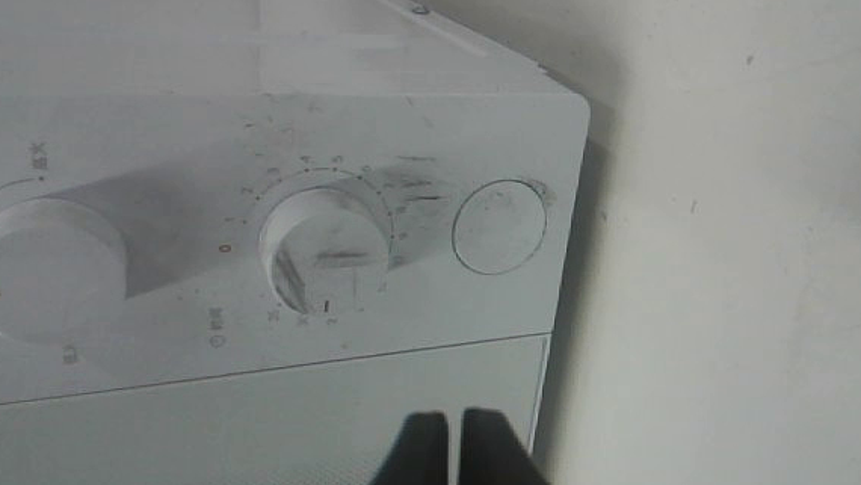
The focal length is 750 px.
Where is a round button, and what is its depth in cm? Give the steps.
Position in the image: (499, 227)
Opposite edges: (462, 263), (535, 191)
Apparent size = √((535 − 462)² + (263 − 191)²) = 103 px
True size ≈ 3.5 cm
Distance = focal length × true size ÷ apparent size = 750 × 3.5 ÷ 103 = 25.5 cm
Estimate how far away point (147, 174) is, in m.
0.21
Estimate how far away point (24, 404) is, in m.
0.23
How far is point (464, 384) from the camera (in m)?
0.29
